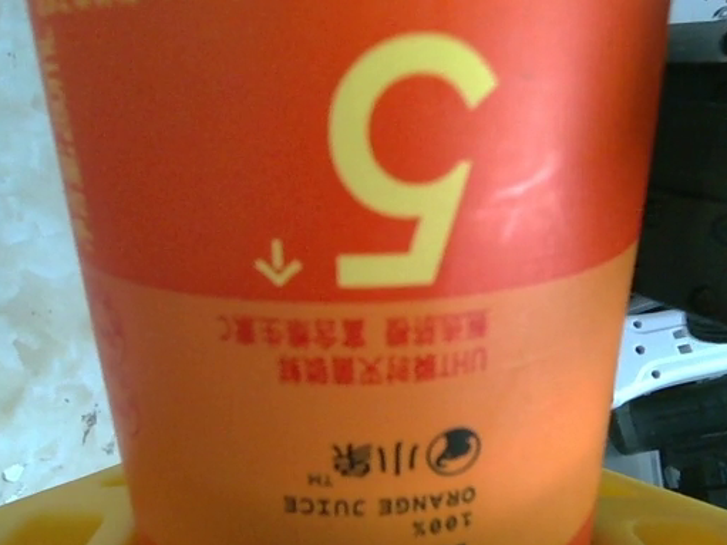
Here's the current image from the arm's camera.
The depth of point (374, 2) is 0.035 metres.
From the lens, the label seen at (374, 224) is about 0.039 metres away.
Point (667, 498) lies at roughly 0.076 metres from the camera.
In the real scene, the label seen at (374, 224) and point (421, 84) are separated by 0.010 metres, point to point.
